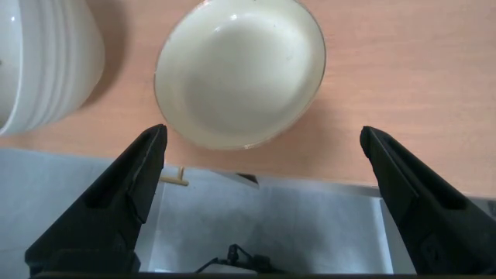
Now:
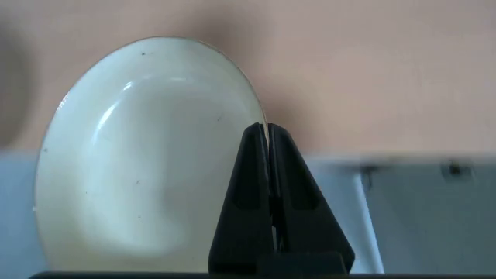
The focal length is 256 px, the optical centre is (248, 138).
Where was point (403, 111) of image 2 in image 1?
[473, 146]
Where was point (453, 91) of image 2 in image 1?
out of view
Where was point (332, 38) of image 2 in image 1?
[391, 59]
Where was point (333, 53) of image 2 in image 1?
[392, 76]
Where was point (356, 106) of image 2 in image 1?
[417, 135]
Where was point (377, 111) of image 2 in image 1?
[442, 143]
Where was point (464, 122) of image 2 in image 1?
out of view
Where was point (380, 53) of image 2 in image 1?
[445, 80]
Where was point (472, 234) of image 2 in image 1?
out of view
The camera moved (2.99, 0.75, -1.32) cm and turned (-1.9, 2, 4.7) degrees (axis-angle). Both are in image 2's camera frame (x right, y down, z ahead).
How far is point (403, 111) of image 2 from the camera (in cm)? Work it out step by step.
In image 1: (473, 146)
Lens distortion: small
Corrected for the turn = (473, 146) rotated by (1.9, -2, -4.7) degrees = (457, 120)
Parallax in x = 457 - 403 = 54 px
Pixels from centre = 457 - 248 = 209 px
Depth = (focal length * move right - pixels from centre * move ahead) / parallax = (256 * 2.99 - 209 * (-1.32)) / 54 = (765.44 - (-275.88)) / 54 = 1041.32 / 54 = 19.3 cm
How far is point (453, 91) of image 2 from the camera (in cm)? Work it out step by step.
In image 1: out of view, so can't triangulate
Estimated depth ~ 18.7 cm
